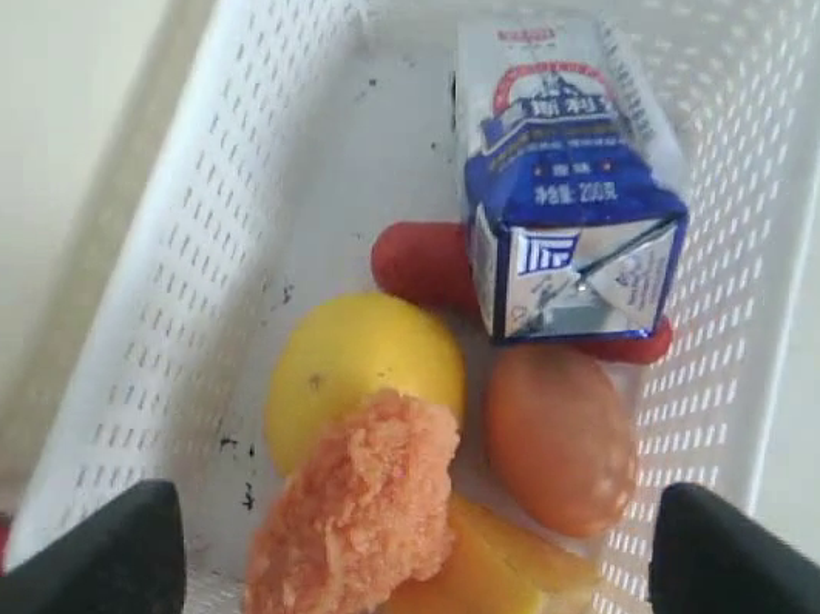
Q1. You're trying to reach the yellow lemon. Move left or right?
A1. left

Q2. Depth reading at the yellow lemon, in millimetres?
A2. 198

